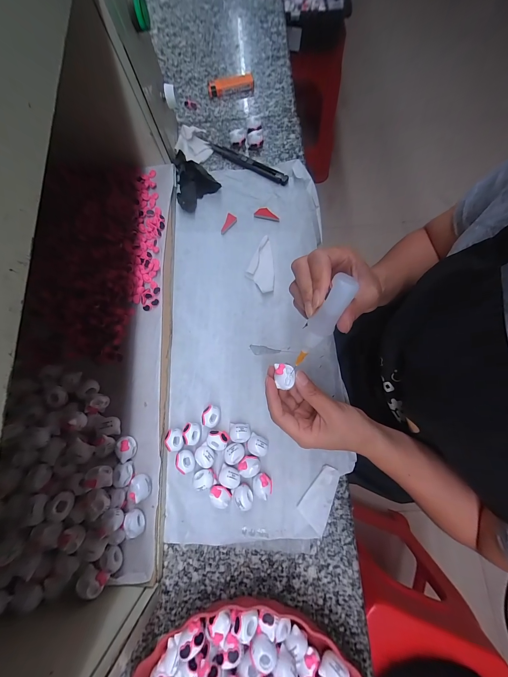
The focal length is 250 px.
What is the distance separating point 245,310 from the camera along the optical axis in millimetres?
346

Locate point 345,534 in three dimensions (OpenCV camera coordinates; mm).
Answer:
(106, 226, 287)

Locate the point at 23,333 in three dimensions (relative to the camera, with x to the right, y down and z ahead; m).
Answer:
(-0.300, -0.007, 0.324)

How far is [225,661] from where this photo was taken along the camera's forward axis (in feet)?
0.755

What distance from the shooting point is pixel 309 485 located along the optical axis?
0.963 feet

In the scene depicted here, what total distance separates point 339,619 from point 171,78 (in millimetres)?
845

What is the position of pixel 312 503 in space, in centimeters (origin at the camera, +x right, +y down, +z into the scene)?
(6.7, 19.1, 28.7)

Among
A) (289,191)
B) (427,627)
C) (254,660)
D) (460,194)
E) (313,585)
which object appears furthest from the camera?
(460,194)

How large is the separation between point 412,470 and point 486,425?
0.299 feet

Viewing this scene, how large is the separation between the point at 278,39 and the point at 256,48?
4.6cm

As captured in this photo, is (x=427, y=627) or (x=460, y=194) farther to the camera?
(x=460, y=194)

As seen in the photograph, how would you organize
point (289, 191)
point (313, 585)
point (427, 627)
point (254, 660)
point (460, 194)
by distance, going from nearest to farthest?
point (254, 660)
point (313, 585)
point (289, 191)
point (427, 627)
point (460, 194)

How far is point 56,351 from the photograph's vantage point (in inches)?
12.71

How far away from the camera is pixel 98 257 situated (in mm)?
333

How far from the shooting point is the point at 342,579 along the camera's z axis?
0.277 metres

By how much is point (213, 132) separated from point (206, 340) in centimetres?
36.2

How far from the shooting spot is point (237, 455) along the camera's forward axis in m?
0.288

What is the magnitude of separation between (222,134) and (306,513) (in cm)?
57.1

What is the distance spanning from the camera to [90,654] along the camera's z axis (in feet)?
0.629

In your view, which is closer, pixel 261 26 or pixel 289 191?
pixel 289 191

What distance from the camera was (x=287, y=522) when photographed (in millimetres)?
286

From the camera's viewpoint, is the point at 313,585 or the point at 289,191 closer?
the point at 313,585

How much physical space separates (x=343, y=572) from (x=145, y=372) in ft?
1.073
